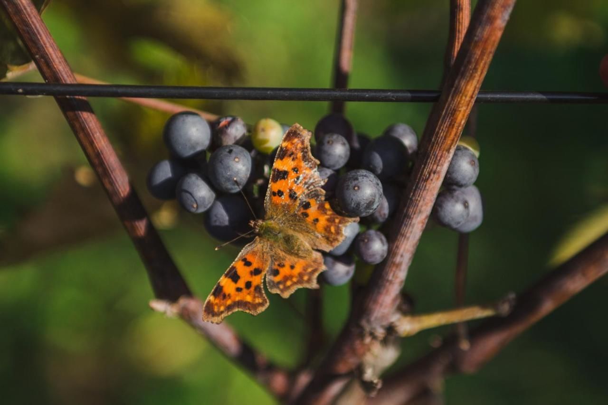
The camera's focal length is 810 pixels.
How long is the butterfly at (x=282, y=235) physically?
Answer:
about 5 cm
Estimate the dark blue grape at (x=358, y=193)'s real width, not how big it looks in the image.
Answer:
about 1 cm
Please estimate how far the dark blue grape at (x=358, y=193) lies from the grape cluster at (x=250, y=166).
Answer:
about 3 cm
